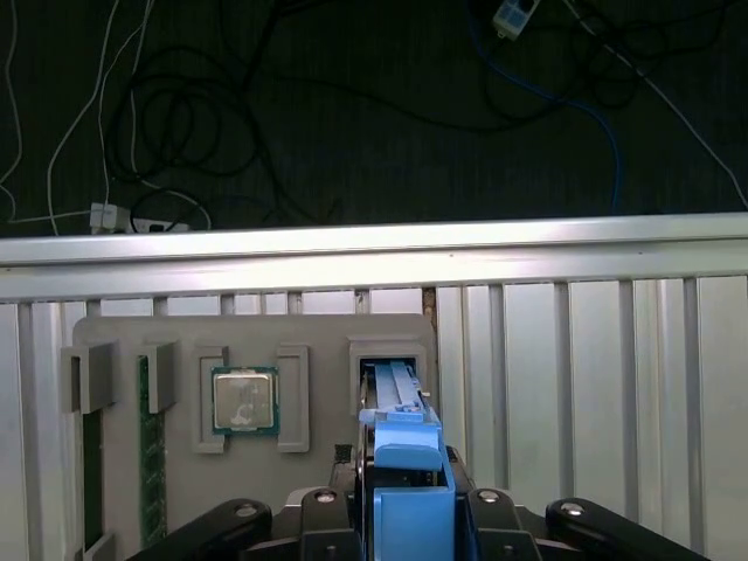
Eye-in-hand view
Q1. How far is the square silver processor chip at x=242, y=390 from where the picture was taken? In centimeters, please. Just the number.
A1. 25.3

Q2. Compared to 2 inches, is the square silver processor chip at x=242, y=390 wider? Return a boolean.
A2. False

